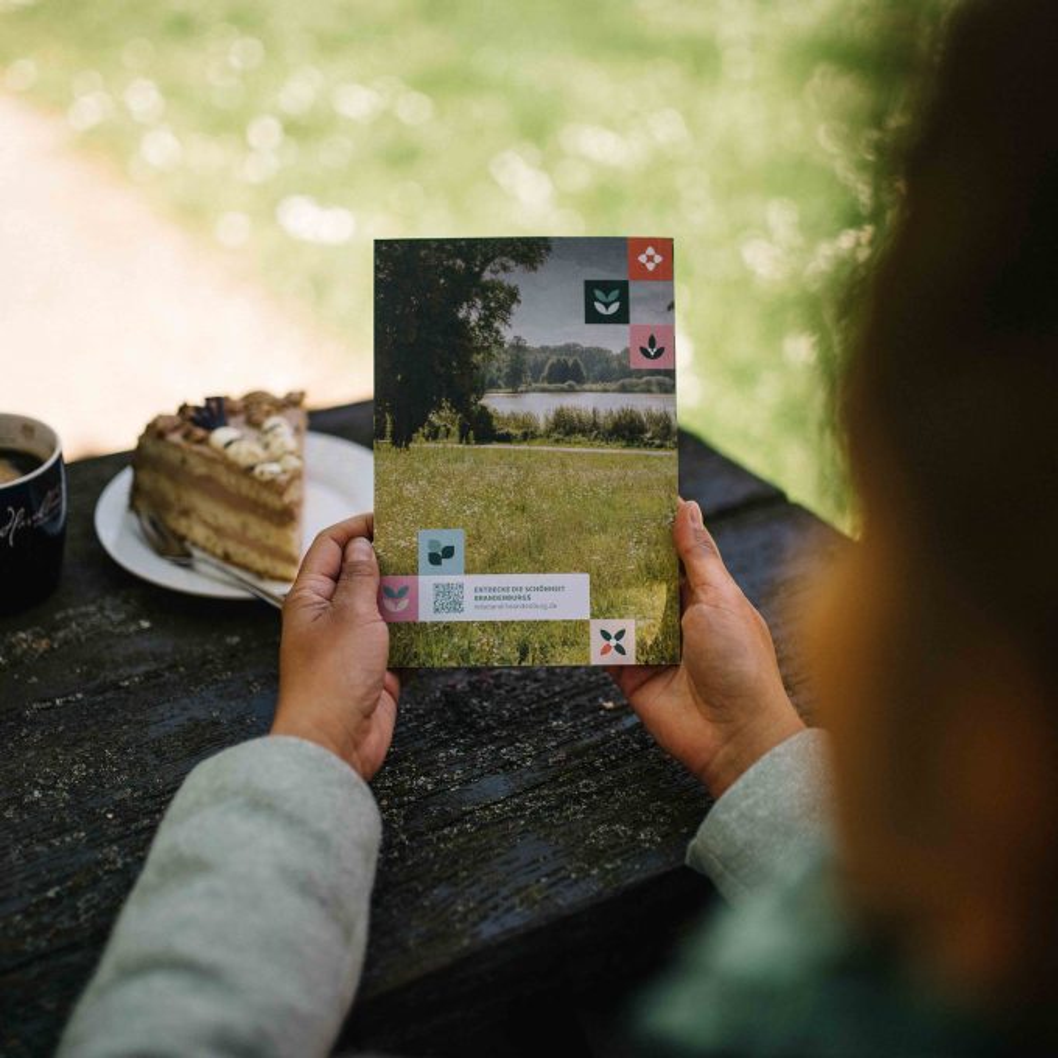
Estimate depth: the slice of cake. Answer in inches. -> It's roughly 48 inches from the lens.
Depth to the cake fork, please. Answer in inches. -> 42 inches or so.
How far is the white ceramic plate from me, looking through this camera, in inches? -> Roughly 46 inches.
